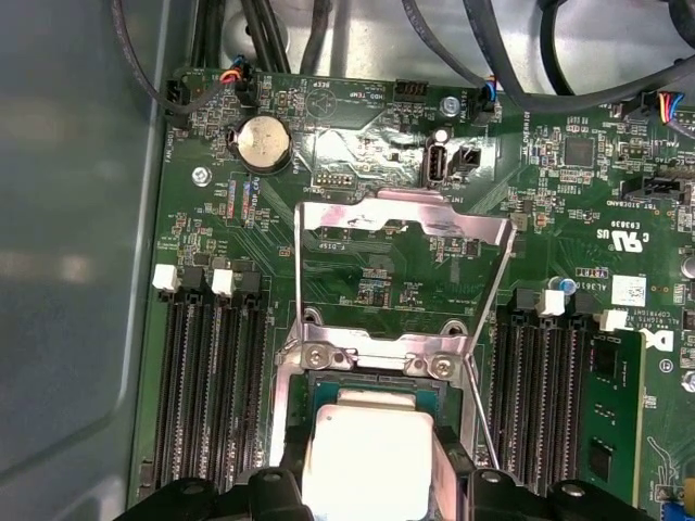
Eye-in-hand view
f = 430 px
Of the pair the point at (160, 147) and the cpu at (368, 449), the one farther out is the point at (160, 147).
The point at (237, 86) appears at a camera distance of 6.1 inches.
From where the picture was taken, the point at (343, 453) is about 5.7 inches away.
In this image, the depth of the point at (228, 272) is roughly 5.8 inches.
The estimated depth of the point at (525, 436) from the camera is 6.3 inches.
